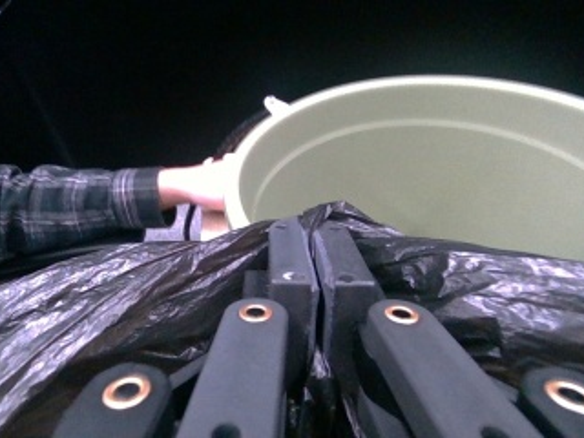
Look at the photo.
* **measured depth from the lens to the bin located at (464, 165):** 30.3 cm.
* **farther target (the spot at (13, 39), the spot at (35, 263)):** The spot at (13, 39).
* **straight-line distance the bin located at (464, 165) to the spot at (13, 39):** 123.1 cm.
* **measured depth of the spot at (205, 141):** 129.0 cm.
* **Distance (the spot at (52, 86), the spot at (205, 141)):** 47.7 cm.
